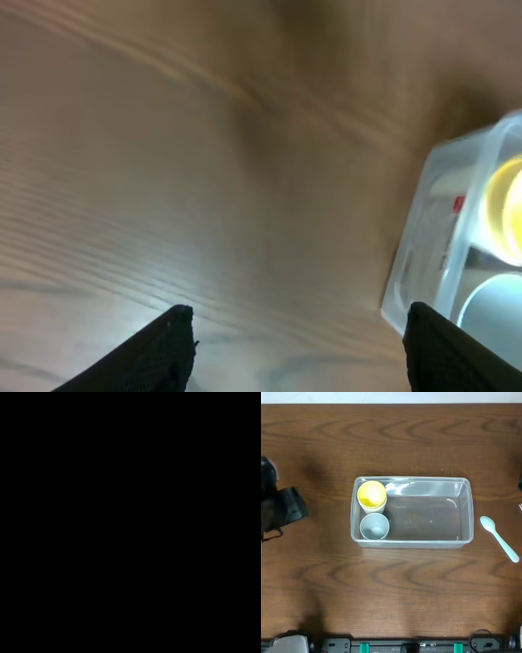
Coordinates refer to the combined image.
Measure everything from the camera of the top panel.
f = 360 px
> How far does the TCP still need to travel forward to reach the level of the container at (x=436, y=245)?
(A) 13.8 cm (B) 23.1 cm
A
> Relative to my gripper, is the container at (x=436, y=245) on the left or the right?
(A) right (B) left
A
